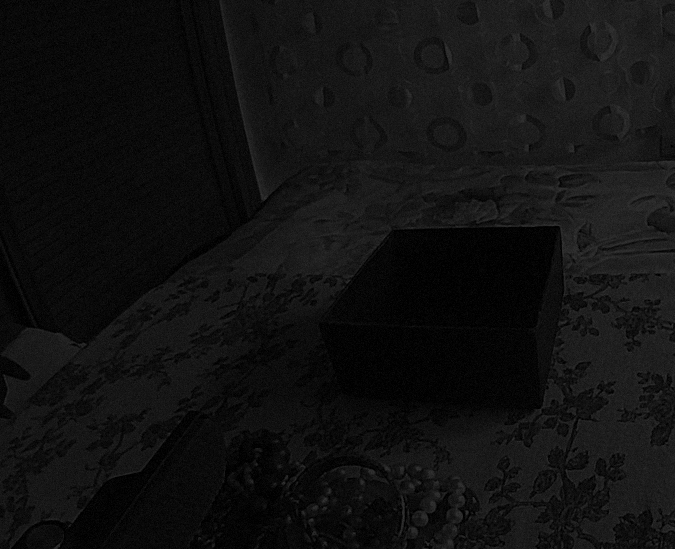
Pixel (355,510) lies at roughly twenty-five centimetres from the camera.
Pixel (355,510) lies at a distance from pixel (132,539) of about nineteen centimetres.
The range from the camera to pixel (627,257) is ninety-three centimetres.
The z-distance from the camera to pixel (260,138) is two hundred fifty-two centimetres.
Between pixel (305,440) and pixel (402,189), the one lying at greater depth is pixel (402,189).
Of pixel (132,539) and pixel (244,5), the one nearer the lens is pixel (132,539).
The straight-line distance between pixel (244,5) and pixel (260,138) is sixty centimetres.
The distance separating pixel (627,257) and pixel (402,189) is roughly sixty-nine centimetres.
